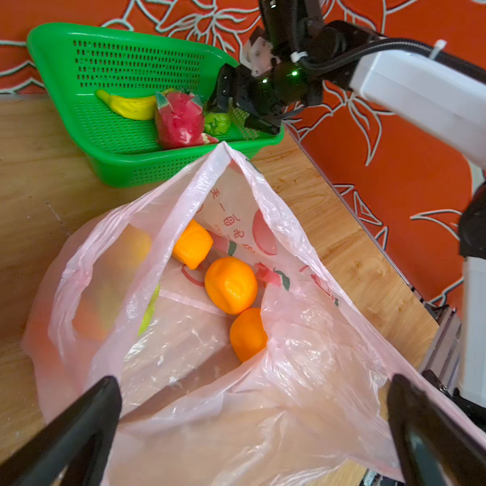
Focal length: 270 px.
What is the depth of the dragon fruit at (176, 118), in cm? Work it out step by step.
Actual size ≈ 8.1 cm
Endpoints: (155, 121), (203, 115)
Size in the image = √((203 - 155)² + (121 - 115)²) = 48 px
Distance = focal length × actual size / size in the image = 270 × 8.1 / 48 = 45.6 cm
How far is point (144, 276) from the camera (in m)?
0.198
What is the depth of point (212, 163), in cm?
22.6
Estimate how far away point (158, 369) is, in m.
0.329
